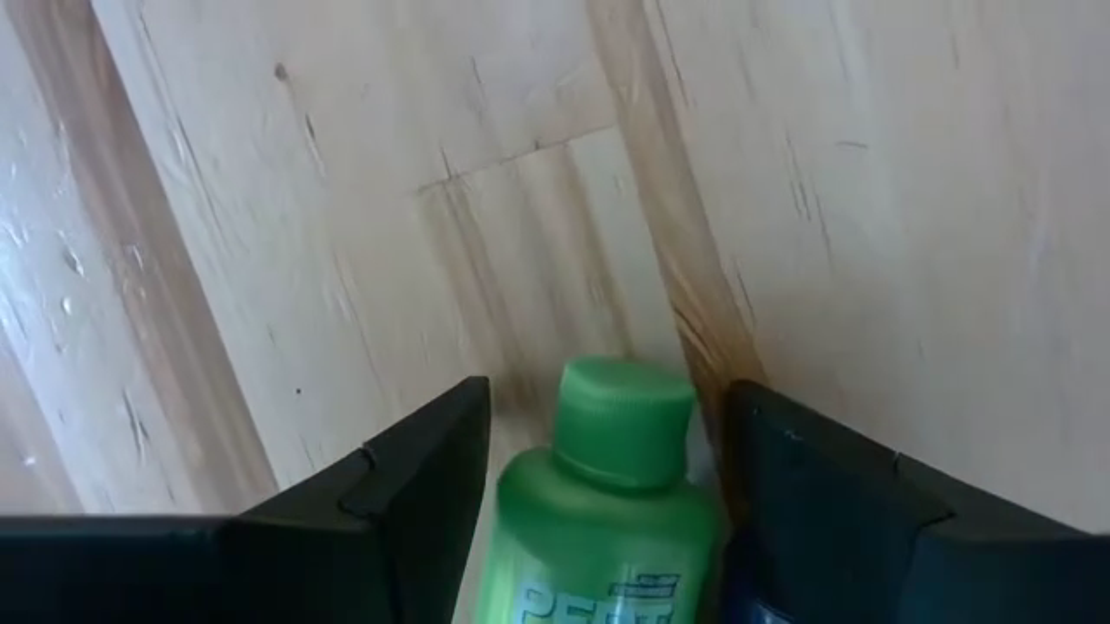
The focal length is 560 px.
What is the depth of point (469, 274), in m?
0.099
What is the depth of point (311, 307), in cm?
10.2
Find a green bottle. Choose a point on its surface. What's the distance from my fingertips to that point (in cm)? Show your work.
Where the fingertips would meet: pixel (610, 415), depth ≈ 11.0 cm
Green bottle: pixel (611, 494), depth ≈ 8.7 cm
Ahead = object depth − fingertip depth = 8.7 − 11.0 = -2.3 cm
Right of the fingertips ≈ -0.2 cm
Down from the fingertips ≈ 0.8 cm
Total distance = √(ahead² + right² + down²) = √((-2.3)² + (-0.2)² + 0.8²) = 2.4 cm
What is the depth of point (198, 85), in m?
0.095
